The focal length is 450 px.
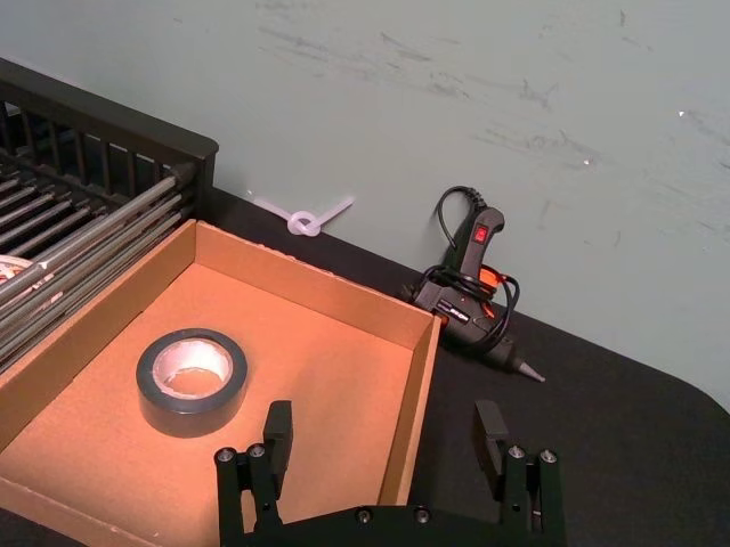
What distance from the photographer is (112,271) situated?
0.884ft

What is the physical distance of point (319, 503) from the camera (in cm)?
24.2

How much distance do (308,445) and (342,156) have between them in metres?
0.237

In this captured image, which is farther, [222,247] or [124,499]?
[222,247]

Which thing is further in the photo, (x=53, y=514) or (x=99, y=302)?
(x=99, y=302)

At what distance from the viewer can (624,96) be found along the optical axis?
11.87 inches

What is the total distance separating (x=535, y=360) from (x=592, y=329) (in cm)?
7.4

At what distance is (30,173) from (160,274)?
163 millimetres

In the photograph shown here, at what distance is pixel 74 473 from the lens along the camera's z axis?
221 mm

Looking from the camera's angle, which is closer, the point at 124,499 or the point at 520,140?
the point at 124,499

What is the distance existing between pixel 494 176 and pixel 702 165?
141 mm

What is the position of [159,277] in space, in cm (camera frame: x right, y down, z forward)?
(-14.5, -0.2, 31.1)

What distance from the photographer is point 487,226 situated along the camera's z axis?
0.354 m

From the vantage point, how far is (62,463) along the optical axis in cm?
22.3

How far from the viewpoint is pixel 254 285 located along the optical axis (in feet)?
1.154

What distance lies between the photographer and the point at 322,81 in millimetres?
355

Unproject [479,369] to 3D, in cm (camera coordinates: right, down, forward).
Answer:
(8.8, 7.0, 35.3)
